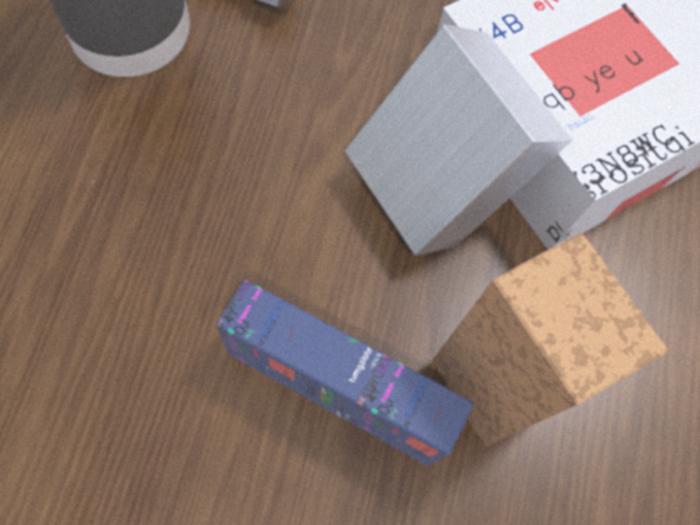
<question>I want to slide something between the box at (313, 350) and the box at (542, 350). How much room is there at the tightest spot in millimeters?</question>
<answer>8</answer>
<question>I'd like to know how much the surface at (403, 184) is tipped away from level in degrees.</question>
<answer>54</answer>
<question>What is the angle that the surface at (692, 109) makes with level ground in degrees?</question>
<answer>0</answer>
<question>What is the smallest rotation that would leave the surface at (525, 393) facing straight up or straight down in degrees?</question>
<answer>90</answer>
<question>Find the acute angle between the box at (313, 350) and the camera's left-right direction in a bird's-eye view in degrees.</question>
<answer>28</answer>
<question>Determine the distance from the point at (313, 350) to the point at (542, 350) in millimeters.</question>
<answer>86</answer>
